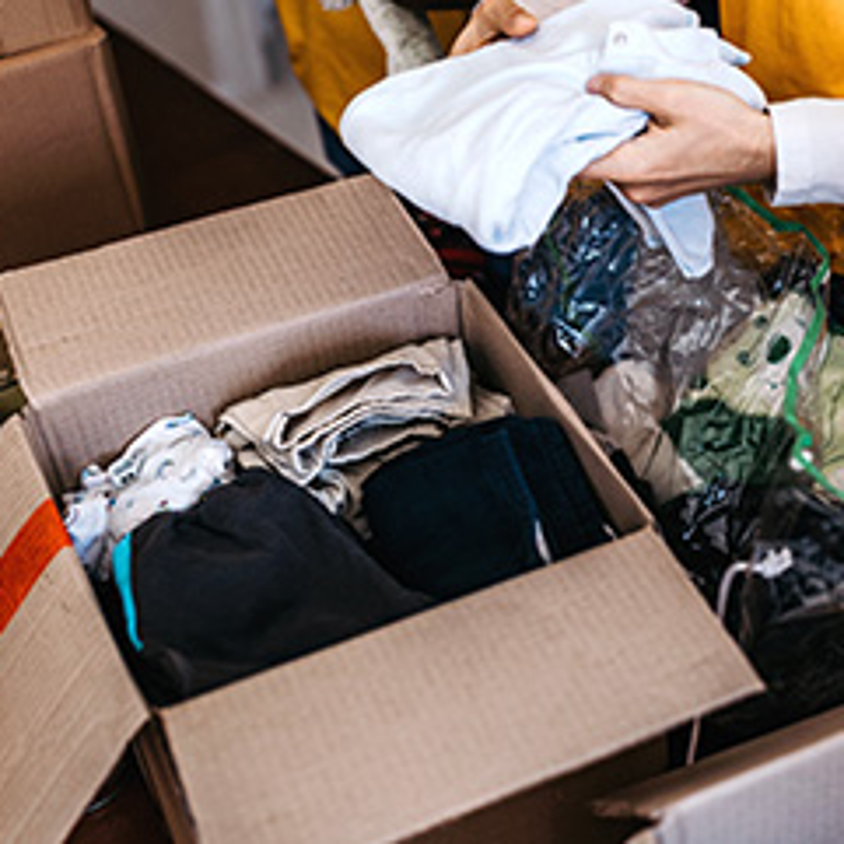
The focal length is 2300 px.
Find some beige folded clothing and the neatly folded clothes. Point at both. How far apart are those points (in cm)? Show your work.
Beige folded clothing: at (358, 418), depth: about 172.5 cm
Neatly folded clothes: at (541, 120), depth: about 168.7 cm
Difference across the image: about 26.1 cm
Depth difference = 172.5 - 168.7 = 3.8 cm
Distance = sqrt(difference across the image^2 + depth difference^2) = sqrt(26.1^2 + 3.8^2) = 26.4 cm
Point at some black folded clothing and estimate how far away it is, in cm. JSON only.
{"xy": [246, 586], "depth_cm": 156.8}
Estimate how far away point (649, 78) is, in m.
1.736
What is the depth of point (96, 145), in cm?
229.6
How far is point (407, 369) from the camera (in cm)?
176.7
